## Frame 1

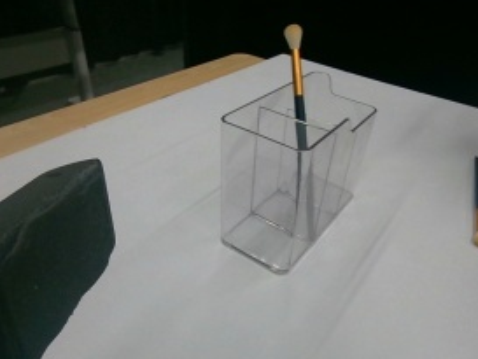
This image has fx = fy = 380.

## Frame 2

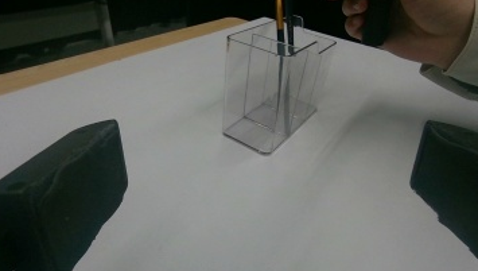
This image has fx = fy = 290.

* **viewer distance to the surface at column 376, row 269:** 199 millimeters.
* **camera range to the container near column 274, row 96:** 253 millimeters.
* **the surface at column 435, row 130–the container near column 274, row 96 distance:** 183 millimeters.
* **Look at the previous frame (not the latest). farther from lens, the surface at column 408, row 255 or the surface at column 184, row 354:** The surface at column 408, row 255.
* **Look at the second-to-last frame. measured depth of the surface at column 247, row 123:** 258 millimeters.
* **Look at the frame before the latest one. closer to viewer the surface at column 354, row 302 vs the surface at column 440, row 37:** The surface at column 354, row 302.
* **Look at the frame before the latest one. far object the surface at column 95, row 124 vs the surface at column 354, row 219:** The surface at column 95, row 124.
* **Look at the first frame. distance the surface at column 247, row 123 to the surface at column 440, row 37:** 758 millimeters.
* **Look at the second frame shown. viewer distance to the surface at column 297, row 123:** 323 millimeters.
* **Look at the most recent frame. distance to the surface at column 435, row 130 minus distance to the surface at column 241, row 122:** -216 millimeters.
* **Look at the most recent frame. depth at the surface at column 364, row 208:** 244 millimeters.
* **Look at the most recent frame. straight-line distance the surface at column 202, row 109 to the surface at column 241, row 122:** 79 millimeters.
